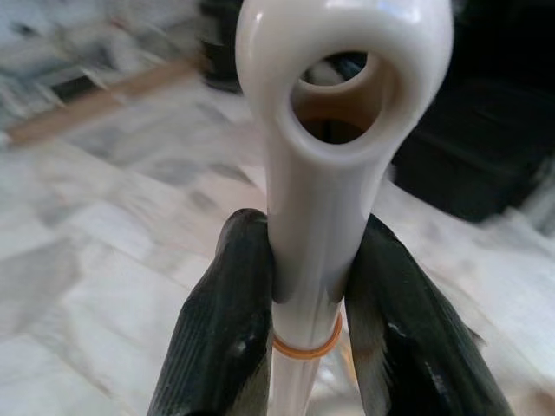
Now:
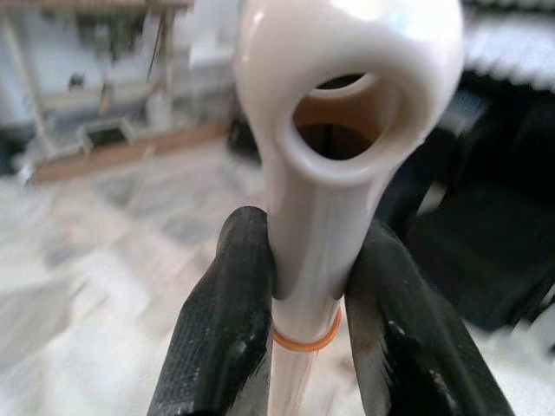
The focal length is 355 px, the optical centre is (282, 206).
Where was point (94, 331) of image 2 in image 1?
[105, 279]
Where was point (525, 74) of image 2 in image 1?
out of view
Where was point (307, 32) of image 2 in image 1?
moved
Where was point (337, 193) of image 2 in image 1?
moved
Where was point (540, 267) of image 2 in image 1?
[534, 151]
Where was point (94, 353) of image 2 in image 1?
[110, 298]
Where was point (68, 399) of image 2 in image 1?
[96, 341]
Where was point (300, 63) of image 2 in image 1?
moved
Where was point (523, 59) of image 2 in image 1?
out of view
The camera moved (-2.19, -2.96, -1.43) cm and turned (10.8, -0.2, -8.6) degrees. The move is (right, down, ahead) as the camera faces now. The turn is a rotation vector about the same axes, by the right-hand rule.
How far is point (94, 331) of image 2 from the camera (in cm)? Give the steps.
Match in image 1: (105, 279)
Lens distortion: small
Without the rotation = (105, 279) rotated by (-10.8, 0.2, 8.6) degrees = (83, 323)
Shift in x = 83 - 94 = -11 px
Pixels from centre = 83 - 282 = -199 px
Depth = (focal length * move right - pixels from centre * move ahead) / shift = (355 * (-2.19) - (-199) * (-1.43)) / (-11) = (-777.45 - 284.57) / (-11) = -1062.02 / (-11) = 96.5 cm
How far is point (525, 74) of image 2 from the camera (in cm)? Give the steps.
Match in image 1: out of view, so can't triangulate
Estimated depth ~ 113.3 cm
